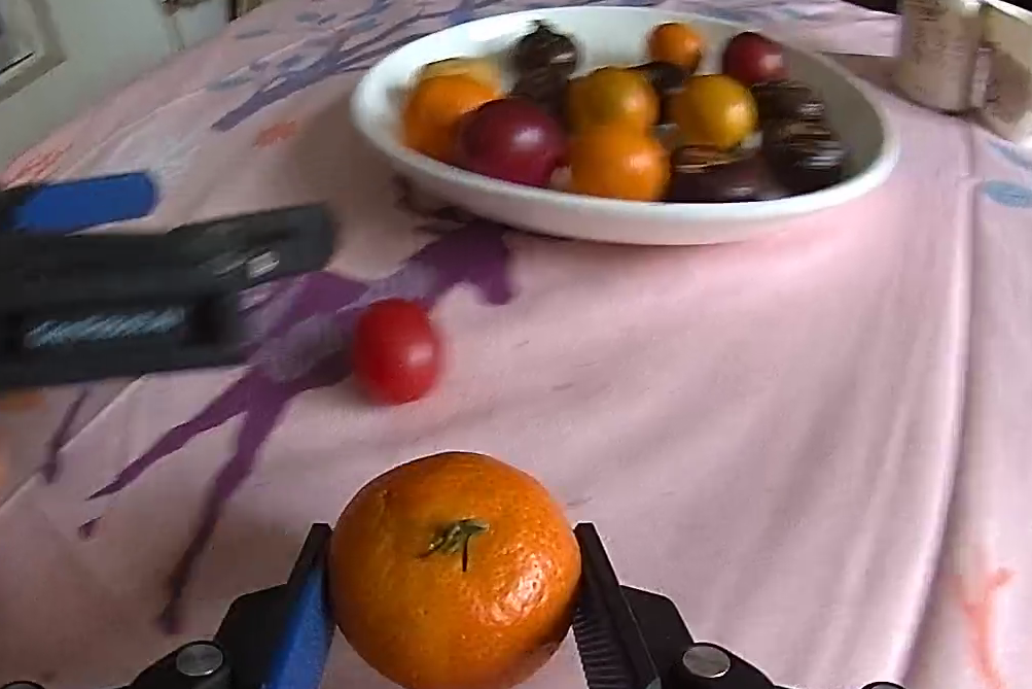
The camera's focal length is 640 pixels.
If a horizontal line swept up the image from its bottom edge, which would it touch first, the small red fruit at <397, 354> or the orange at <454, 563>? the orange
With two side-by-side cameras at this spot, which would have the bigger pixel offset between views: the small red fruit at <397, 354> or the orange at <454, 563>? the orange
